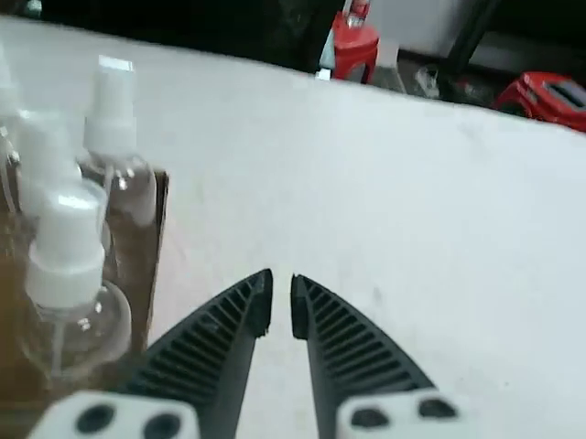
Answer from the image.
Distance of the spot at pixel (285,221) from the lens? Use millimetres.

About 353 mm

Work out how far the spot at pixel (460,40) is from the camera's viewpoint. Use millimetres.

About 1858 mm

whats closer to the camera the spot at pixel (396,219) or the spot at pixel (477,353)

The spot at pixel (477,353)

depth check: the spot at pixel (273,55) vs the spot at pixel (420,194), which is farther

The spot at pixel (273,55)

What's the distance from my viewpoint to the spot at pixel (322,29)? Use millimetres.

About 604 mm

